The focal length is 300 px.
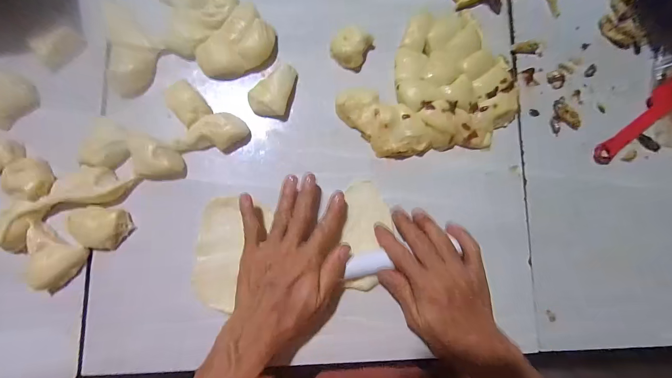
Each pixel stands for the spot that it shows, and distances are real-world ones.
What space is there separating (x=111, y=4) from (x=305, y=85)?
289 millimetres

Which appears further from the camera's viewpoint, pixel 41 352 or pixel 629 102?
pixel 41 352

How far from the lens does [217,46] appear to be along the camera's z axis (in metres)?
0.34

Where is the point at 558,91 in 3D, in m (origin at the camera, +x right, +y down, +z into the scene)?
(0.290, -0.127, 0.385)

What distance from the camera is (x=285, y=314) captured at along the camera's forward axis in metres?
0.27

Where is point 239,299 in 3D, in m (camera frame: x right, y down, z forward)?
(-0.094, 0.107, 0.288)

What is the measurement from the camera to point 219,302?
33.0cm

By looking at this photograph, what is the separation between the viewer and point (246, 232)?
306 millimetres

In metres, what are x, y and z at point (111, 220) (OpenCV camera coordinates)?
(-0.231, 0.032, 0.304)

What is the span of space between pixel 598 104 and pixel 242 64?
0.46 m

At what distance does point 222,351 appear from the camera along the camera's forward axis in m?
0.26

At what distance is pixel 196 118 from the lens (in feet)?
1.09

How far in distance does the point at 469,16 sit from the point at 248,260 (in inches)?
15.71

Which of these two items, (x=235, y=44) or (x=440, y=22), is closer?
(x=235, y=44)

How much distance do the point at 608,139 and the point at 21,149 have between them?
699 millimetres

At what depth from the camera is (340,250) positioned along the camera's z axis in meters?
0.30

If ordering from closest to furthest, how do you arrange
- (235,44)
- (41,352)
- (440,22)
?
(235,44), (440,22), (41,352)

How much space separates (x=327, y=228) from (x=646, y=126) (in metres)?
0.44

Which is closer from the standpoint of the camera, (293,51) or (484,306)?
(484,306)

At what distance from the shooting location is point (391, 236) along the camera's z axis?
320 mm

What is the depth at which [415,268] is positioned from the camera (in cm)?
29.7

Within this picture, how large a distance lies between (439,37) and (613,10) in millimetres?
259

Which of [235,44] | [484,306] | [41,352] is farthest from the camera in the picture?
[41,352]
